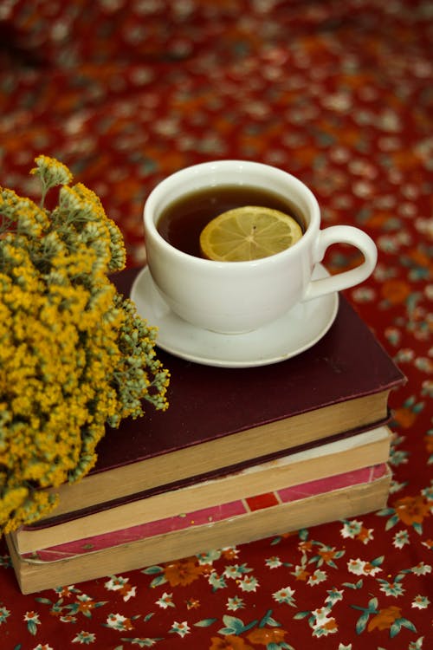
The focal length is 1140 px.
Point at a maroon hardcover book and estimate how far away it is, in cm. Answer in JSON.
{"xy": [238, 414], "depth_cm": 58.7}
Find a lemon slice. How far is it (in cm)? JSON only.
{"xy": [248, 234], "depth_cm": 60.6}
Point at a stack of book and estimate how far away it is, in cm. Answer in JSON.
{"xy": [224, 461], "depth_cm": 59.8}
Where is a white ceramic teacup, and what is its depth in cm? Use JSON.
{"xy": [253, 278], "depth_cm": 57.2}
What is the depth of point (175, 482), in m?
0.598
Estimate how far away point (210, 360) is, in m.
0.598
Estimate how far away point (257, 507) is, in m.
0.629
